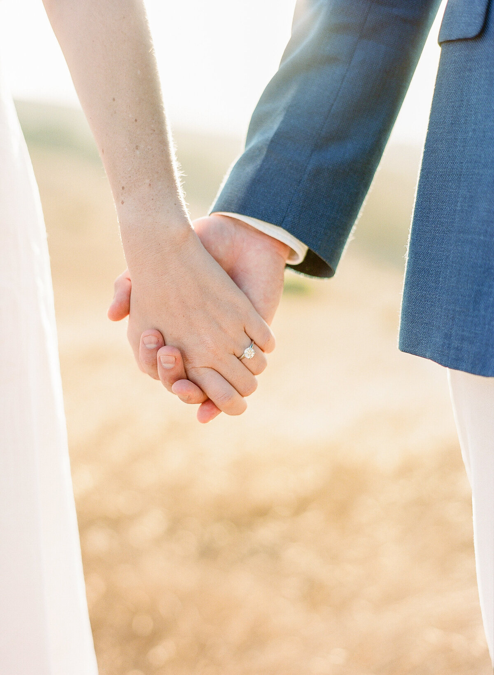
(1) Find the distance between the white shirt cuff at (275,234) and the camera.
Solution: 72.0 cm
